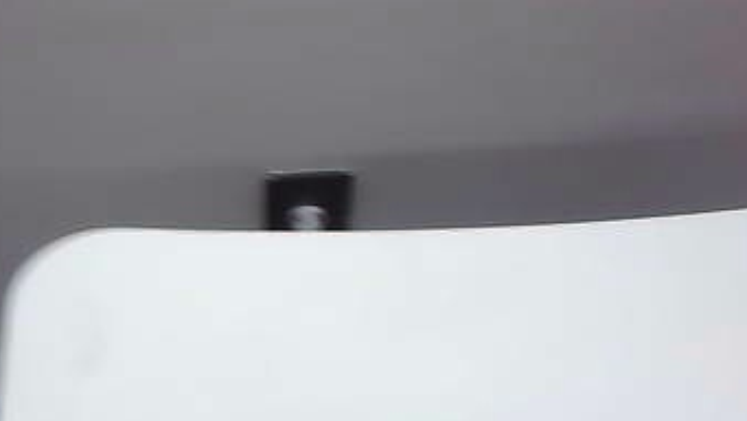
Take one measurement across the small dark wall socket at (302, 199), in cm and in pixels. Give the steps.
Physical size ≈ 8.4 cm
Endpoints: (266, 199), (351, 199)
Size in the image = 351 − 266 = 85 px
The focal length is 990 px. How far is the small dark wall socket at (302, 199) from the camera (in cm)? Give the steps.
Distance = focal length × physical size / size in the image = 990 × 8.4 / 85 = 97.8 cm
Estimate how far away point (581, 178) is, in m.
0.992
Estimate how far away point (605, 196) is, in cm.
101.5
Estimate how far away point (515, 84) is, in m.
0.895
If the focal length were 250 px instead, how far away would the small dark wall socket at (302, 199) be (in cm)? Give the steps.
Distance = focal length × physical size / size in the image = 250 × 8.4 / 85 = 24.7 cm
